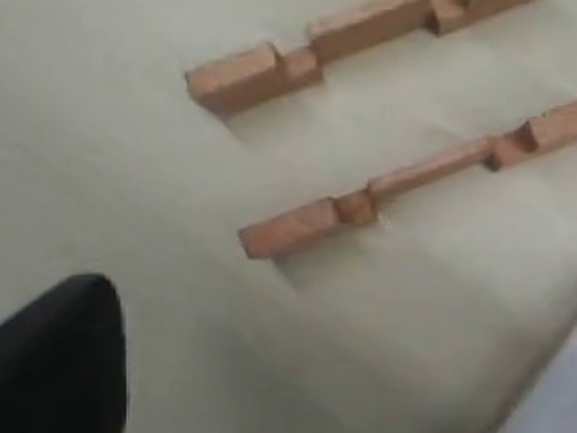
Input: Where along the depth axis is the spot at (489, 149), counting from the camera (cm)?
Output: It's 17.9 cm away.
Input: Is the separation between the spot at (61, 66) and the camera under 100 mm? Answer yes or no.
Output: No
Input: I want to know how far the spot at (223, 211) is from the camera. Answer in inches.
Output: It's roughly 7.6 in from the lens.
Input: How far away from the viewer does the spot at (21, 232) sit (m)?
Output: 0.197 m, roughly.
